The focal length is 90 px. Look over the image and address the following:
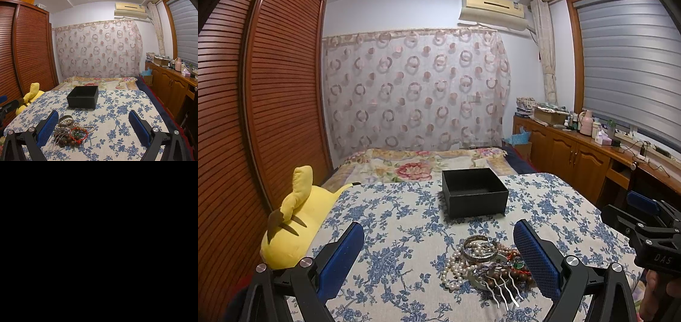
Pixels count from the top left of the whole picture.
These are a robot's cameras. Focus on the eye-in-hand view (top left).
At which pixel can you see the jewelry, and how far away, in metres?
(71, 131), 0.230 metres

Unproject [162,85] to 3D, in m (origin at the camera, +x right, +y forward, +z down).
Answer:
(1.219, 1.317, 0.073)

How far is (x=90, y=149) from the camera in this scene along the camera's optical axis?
0.595ft

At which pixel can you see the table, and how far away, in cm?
[122,118], 29.4 cm

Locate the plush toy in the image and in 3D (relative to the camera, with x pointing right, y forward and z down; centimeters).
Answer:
(30, 96), at (-60.5, 57.5, 12.9)

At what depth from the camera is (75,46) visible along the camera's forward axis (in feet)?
6.961

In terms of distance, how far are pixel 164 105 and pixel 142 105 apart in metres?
1.380

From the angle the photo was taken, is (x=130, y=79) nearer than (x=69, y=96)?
No

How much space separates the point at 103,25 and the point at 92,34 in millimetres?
380

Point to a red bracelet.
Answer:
(79, 134)

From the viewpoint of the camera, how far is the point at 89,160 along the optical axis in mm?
147

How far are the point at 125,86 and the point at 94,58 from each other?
1267 millimetres

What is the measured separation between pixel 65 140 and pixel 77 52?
2.234 meters

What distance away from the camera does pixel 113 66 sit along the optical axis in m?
2.232

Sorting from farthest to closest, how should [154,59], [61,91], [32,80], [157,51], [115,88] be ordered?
[157,51]
[154,59]
[115,88]
[32,80]
[61,91]

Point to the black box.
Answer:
(83,97)

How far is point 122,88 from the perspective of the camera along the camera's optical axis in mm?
1192

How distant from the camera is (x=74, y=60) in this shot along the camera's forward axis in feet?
7.362

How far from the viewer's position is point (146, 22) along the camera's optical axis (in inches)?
67.91

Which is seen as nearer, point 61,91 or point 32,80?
point 61,91

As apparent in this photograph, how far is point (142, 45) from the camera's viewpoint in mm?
1961

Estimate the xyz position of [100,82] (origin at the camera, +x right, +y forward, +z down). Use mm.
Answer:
(29, 1442, 35)
